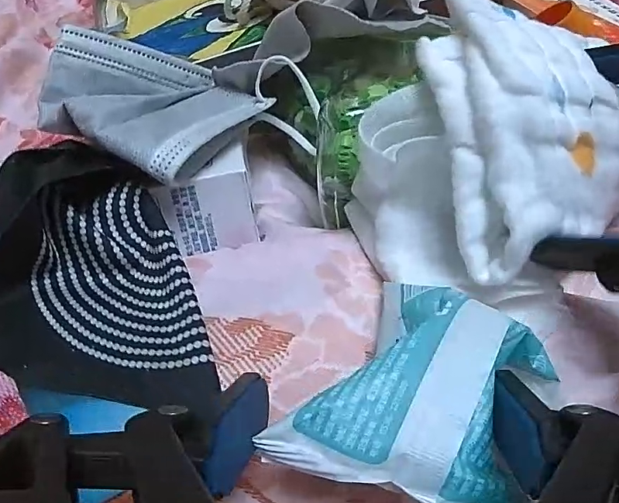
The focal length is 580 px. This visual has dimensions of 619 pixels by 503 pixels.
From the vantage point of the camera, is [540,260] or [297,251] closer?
[540,260]

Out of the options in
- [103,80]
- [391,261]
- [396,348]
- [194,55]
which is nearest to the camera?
[396,348]

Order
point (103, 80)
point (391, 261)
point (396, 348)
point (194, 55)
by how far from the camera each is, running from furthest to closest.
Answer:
point (194, 55) → point (103, 80) → point (391, 261) → point (396, 348)

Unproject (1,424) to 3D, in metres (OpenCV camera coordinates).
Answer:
(-0.096, 0.052, 0.154)

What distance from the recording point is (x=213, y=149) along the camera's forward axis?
227 mm

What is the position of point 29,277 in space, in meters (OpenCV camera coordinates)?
(-0.103, 0.009, 0.195)

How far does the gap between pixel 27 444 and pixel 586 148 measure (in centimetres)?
19.0

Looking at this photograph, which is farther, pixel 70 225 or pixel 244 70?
pixel 244 70

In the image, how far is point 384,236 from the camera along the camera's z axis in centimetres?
20.4

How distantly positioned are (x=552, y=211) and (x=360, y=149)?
69mm

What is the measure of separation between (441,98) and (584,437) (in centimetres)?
12.5

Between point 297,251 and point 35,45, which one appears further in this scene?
point 35,45

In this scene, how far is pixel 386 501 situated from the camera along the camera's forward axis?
0.469 feet

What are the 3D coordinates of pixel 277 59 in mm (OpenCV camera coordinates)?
(-15, -83, 243)

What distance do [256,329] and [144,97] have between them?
4.34 inches

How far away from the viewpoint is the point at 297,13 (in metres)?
0.237

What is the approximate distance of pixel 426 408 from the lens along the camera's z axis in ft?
0.424

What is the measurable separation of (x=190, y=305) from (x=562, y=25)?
0.265m

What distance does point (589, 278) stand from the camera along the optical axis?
202 mm

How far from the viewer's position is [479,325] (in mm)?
145

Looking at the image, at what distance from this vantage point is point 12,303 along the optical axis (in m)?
0.190

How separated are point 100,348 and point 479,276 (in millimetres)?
125

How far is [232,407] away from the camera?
12.6 centimetres
